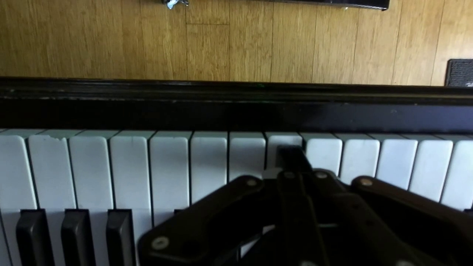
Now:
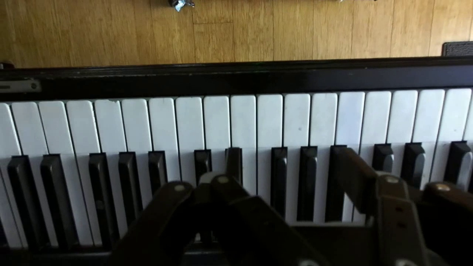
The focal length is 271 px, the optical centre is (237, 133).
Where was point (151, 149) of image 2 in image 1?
[112, 206]
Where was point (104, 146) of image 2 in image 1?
[42, 200]
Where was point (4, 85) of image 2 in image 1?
out of view
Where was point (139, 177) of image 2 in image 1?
[94, 242]
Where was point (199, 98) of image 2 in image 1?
[185, 138]
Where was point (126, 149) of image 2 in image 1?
[75, 205]
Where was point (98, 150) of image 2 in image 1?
[34, 206]
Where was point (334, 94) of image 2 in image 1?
[376, 141]
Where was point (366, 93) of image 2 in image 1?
[418, 141]
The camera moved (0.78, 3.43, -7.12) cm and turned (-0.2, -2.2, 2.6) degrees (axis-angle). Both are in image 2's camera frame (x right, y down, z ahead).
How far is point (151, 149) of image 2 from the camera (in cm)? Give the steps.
Same point in image 1: (112, 206)
Lens distortion: small
With the camera's turn undone = (112, 206) rotated by (0.2, 2.2, -2.6) degrees = (128, 209)
Disparity in y = 209 - 149 = 60 px
Pixels from centre = 209 - 133 = 76 px
Depth = (focal length * move down - pixels from centre * move ahead) / disparity = (271 * 3.43 - 76 * (-7.12)) / 60 = (929.53 - (-541.12)) / 60 = 1470.65 / 60 = 24.5 cm
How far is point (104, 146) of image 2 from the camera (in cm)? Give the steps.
Same point in image 1: (42, 200)
Lens distortion: small
With the camera's turn undone = (42, 200) rotated by (0.2, 2.2, -2.6) degrees = (61, 206)
Disparity in y = 206 - 146 = 60 px
Pixels from centre = 206 - 133 = 73 px
Depth = (focal length * move down - pixels from centre * move ahead) / disparity = (271 * 3.43 - 73 * (-7.12)) / 60 = (929.53 - (-519.76)) / 60 = 1449.29 / 60 = 24.2 cm
